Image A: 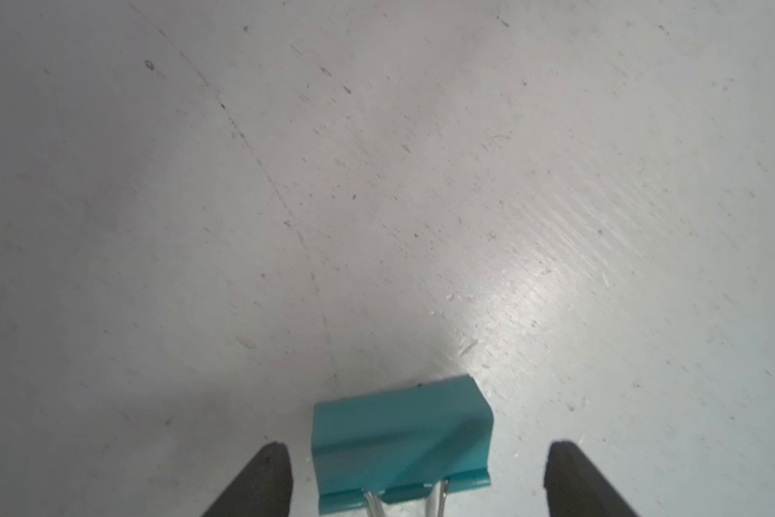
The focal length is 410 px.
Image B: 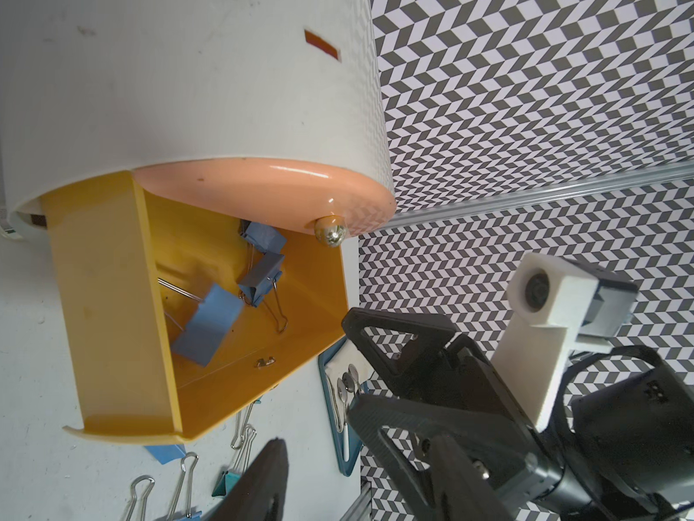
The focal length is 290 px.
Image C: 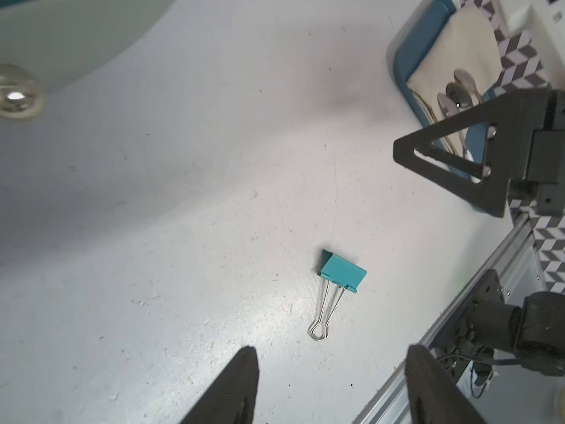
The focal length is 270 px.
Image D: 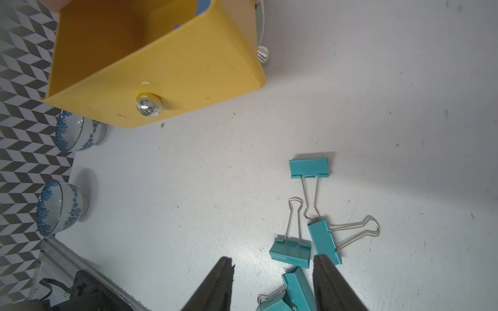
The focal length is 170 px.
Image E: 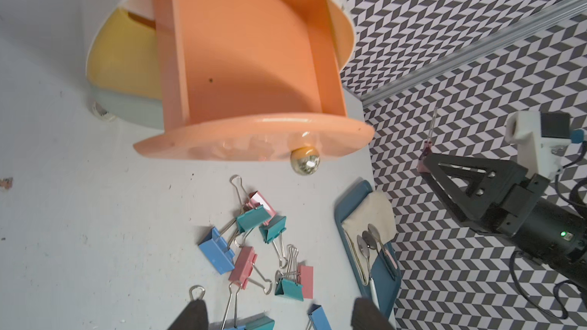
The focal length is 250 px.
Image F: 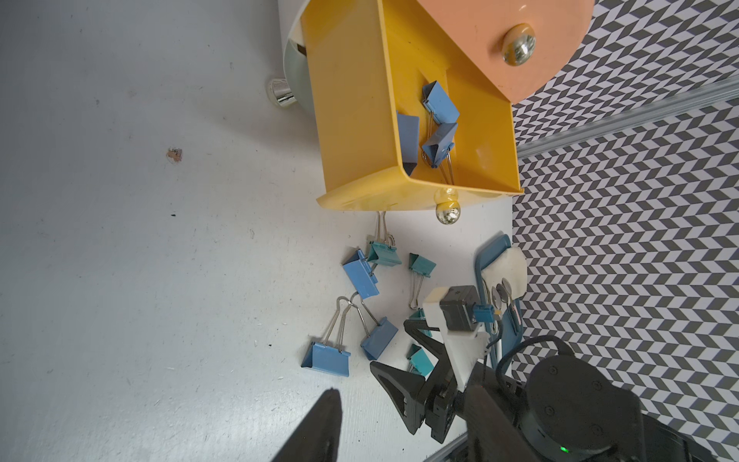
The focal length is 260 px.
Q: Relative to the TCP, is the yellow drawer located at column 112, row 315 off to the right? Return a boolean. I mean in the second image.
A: false
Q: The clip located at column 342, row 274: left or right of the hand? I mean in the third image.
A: right
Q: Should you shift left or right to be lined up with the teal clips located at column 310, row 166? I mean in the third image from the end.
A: right
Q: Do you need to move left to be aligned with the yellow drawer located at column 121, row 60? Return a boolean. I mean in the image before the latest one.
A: true
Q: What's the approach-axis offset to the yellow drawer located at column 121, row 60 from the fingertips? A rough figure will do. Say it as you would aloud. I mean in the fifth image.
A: fourteen centimetres
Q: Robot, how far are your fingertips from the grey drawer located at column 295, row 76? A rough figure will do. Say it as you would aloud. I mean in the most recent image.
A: twenty-two centimetres
